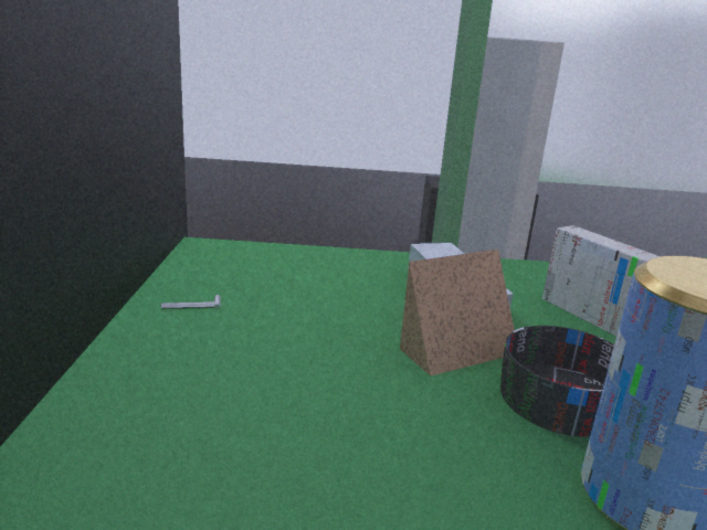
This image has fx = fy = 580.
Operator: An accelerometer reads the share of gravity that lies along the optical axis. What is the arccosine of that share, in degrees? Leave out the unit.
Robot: 69
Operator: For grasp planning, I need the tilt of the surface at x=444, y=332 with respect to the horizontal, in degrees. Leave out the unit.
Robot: 61
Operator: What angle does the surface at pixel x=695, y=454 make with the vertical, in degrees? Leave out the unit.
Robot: 0
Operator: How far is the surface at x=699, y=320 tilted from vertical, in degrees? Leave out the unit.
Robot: 0
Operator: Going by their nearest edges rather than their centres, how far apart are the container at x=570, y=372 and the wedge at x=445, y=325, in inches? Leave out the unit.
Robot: 0.7
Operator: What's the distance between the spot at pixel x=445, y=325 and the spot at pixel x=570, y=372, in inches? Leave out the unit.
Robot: 3.6
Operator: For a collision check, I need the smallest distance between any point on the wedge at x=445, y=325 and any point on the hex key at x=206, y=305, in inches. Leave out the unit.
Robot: 5.8
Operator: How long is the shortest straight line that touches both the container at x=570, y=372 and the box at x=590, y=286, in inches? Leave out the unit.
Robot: 3.1
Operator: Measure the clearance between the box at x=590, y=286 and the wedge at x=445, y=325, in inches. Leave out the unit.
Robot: 3.6
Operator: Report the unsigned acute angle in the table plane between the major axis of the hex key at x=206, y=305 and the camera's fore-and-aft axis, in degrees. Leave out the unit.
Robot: 77
